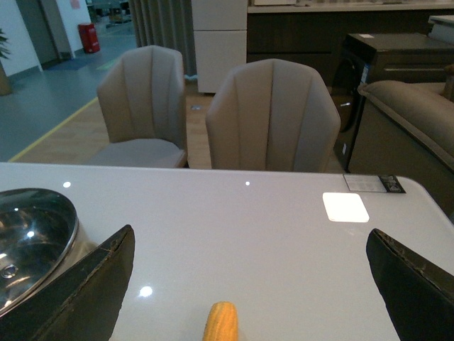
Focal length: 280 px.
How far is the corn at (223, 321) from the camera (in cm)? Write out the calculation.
Real size ≈ 4.2 cm
Endpoints: (206, 321), (237, 321)
Size in the image = 237 − 206 = 31 px
Depth = focal length × real size ÷ size in the image = 280 × 4.2 ÷ 31 = 37.9 cm
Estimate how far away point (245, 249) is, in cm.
55.6
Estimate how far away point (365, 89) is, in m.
1.676
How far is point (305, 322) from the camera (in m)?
0.427
